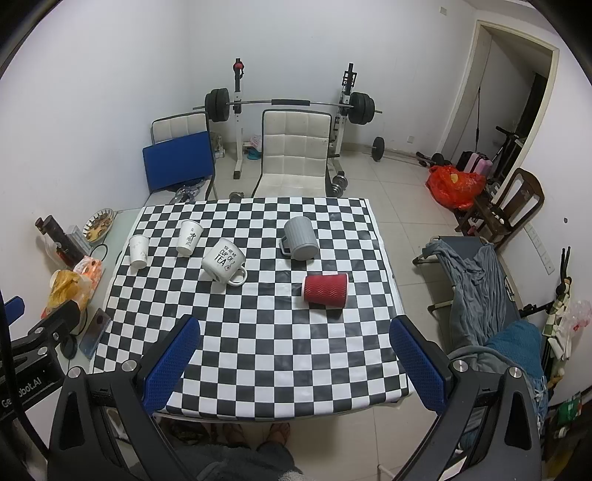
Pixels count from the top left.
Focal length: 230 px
> Find a grey ribbed mug. Give the pixel, then the depth in cm.
x=300, y=238, 60 centimetres
> Give a pixel on the checkered table, and its distance along the optical axis in cm.
x=281, y=355, 48 centimetres
> Q: distance between the blanket at x=477, y=281 and pixel x=141, y=119 (cm)? A rough figure will do.
Approximately 239 centimetres.
